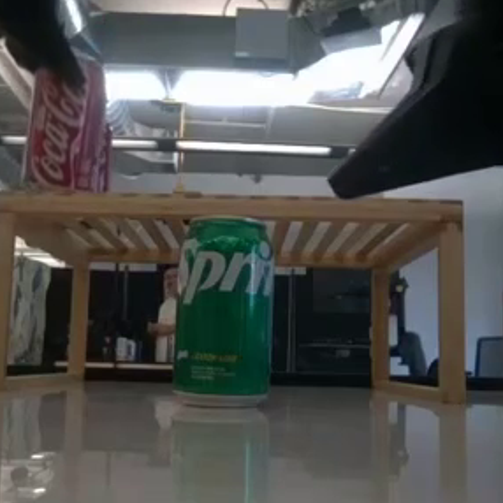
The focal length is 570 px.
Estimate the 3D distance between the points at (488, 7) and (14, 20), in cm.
37.9
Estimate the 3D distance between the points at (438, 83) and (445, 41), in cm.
1.8
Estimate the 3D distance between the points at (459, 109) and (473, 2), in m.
0.062
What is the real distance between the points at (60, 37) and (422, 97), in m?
0.371
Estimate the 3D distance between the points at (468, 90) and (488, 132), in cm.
1.8
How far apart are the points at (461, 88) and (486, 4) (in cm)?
5.0
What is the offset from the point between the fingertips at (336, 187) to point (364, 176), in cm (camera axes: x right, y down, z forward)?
1.0, -0.3, -0.9
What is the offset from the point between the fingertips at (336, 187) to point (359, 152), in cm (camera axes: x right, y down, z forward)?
0.8, -1.3, -0.9
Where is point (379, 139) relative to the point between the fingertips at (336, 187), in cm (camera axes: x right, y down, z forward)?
1.4, -1.6, -1.6
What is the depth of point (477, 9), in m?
0.253
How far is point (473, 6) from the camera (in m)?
0.254
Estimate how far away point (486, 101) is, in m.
0.222
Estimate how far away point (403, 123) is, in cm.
23.1
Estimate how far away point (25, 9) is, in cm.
47.2
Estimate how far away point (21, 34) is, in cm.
47.5
